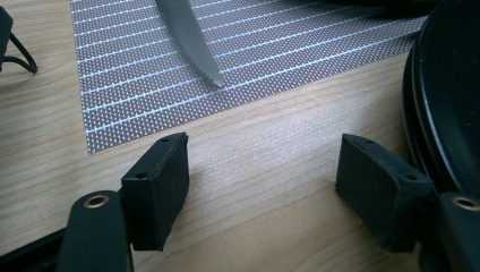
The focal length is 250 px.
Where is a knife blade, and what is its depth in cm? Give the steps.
Location: (177, 14)
Endpoints: (180, 47), (204, 36)
Size in the image = sqrt((204 - 180)**2 + (47 - 36)**2) = 26 px
Actual size ~ 1.5 cm
Distance = focal length * actual size / size in the image = 250 * 1.5 / 26 = 14.4 cm
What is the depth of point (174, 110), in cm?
12.3
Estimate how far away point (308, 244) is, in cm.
9.3
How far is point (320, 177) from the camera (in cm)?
10.6
